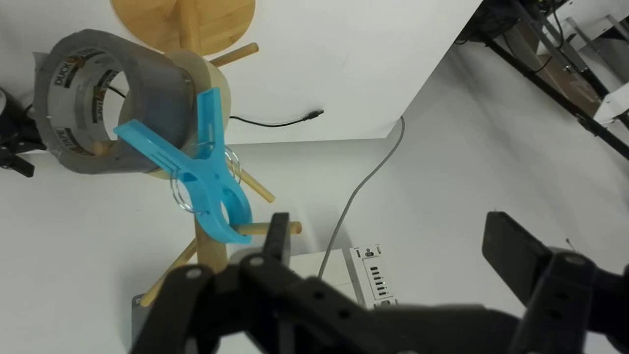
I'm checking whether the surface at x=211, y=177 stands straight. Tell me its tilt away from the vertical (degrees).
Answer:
25 deg.
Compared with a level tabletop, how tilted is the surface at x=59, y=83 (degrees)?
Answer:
40 deg.
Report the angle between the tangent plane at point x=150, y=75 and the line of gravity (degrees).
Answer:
9 deg.
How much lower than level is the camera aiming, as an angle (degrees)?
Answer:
26 deg.
